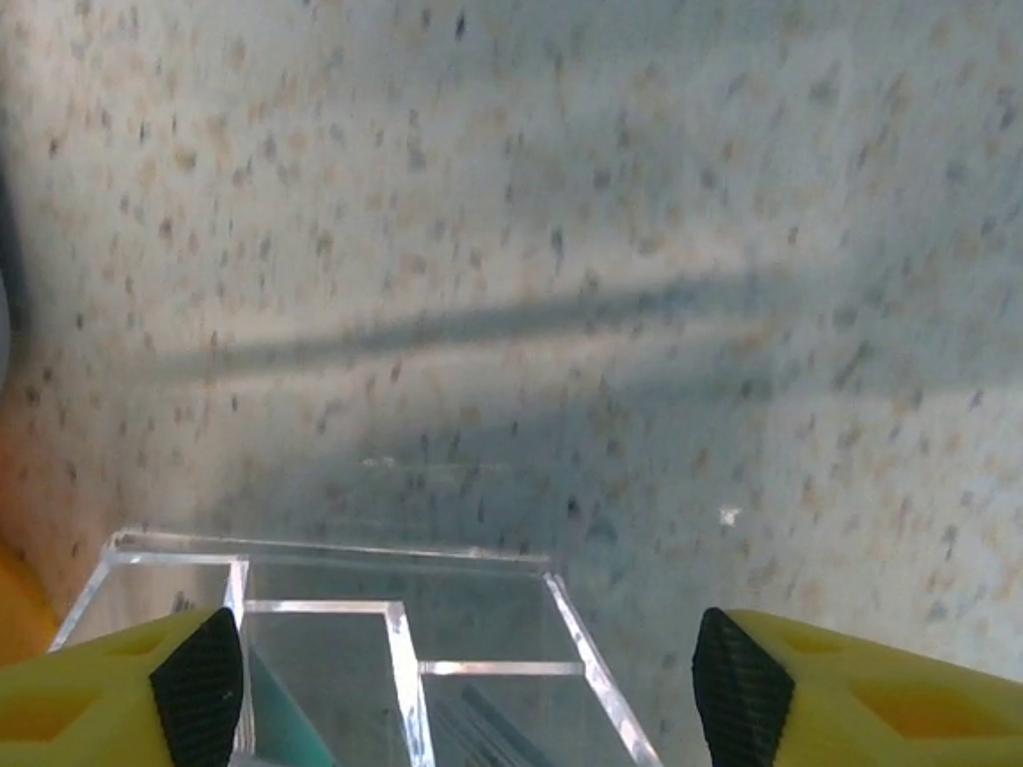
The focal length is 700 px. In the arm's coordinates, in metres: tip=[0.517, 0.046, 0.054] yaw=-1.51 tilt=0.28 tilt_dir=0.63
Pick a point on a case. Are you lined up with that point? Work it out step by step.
Case: pixel (402, 663)
Spot straight below the gripper: (499, 520)
Error right in the picture ≈ -0.020 m
Error up in the picture ≈ -0.034 m
Picture right, in the arm's axes = (cos(yaw), sin(yaw)) = (cos(-1.51), sin(-1.51)) = (0.061, -0.998)
Picture up, in the arm's axes = (-sin(yaw), cos(yaw)) = (0.998, 0.061)
Move = error right × picture right + error up × picture up = -0.020 × (0.061, -0.998) + (-0.034) × (0.998, 0.061) = (-0.035, 0.018) m
Target = tip + move = (0.517, 0.046) + (-0.035, 0.018) = (0.482, 0.064) m
Length of the move = √((-0.035)² + 0.018²) = 0.039 m
Lined up (within 0.02 m)? 0.039 ≥ 0.02, so no
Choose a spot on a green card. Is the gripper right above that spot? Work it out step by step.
Green card: pixel (286, 743)
Spot straight below the gripper: (499, 520)
Error right in the picture ≈ -0.044 m
Error up in the picture ≈ -0.050 m
Picture right, in the arm's axes = (cos(yaw), sin(yaw)) = (cos(-1.51), sin(-1.51)) = (0.061, -0.998)
Picture up, in the arm's axes = (-sin(yaw), cos(yaw)) = (0.998, 0.061)
Move = error right × picture right + error up × picture up = -0.044 × (0.061, -0.998) + (-0.050) × (0.998, 0.061) = (-0.053, 0.041) m
Target = tip + move = (0.517, 0.046) + (-0.053, 0.041) = (0.464, 0.087) m
Length of the move = √((-0.053)² + 0.041²) = 0.067 m
Lined up (within 0.02 m)? 0.067 ≥ 0.02, so no
